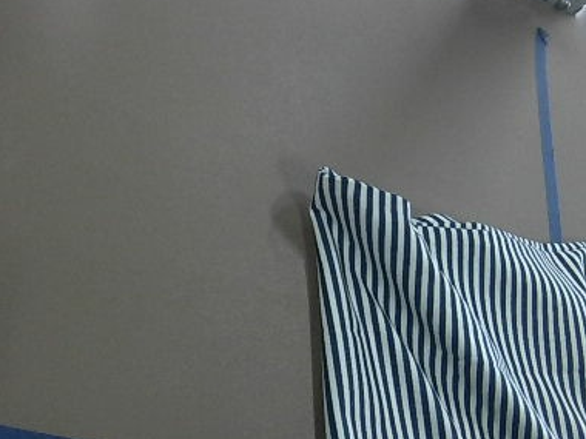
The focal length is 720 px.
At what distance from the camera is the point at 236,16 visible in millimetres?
406

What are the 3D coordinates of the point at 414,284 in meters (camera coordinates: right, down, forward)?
(0.062, 0.033, 0.374)

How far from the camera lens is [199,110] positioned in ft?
1.210

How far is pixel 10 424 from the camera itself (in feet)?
0.882

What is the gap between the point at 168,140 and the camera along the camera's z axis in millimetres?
353

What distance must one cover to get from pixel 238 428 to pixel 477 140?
0.247m

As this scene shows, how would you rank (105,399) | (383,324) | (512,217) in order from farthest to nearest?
(512,217)
(383,324)
(105,399)

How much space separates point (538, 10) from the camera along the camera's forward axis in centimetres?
54.4

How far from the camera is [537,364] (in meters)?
0.407

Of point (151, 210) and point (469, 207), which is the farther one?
point (469, 207)

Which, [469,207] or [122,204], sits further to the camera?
[469,207]

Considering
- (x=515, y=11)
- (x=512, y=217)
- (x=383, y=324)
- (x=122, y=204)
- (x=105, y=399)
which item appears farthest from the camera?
(x=515, y=11)

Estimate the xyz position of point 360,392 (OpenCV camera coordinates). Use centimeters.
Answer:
(3.2, 8.2, 34.4)

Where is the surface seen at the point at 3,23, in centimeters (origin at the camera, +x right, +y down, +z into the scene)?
(-13.8, -9.3, 33.5)

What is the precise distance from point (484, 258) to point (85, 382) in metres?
0.230

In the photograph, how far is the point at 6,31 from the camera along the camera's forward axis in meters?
0.333

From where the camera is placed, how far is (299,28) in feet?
1.396

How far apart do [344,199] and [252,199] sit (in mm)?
49

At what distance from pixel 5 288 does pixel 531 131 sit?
352 mm

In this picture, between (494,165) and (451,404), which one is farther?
(494,165)

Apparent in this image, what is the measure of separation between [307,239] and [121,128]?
0.358 ft

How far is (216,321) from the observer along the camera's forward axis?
0.327 metres
